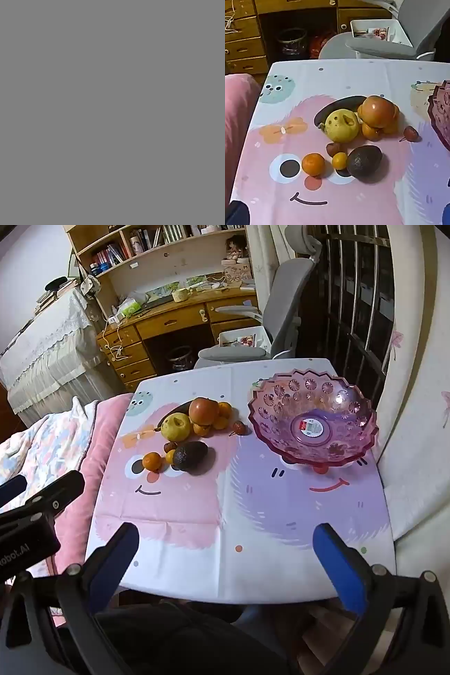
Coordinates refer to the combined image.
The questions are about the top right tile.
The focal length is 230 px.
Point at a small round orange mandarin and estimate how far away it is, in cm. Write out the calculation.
Position in the image: (313, 164)
Edge pixels: (305, 155), (323, 174)
Size in the image = sqrt((323 - 305)^2 + (174 - 155)^2) = 26 px
True size: about 4.9 cm
Distance from the camera = focal length * true size / size in the image = 230 * 4.9 / 26 = 43.3 cm
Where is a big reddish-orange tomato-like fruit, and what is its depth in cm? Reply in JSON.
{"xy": [377, 111], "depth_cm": 43.3}
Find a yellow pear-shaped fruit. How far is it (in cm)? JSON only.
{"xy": [342, 124], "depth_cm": 43.8}
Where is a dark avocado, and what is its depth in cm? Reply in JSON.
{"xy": [364, 161], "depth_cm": 40.3}
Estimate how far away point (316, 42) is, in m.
1.622
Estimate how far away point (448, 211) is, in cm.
10.4
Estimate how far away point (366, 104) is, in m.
0.443
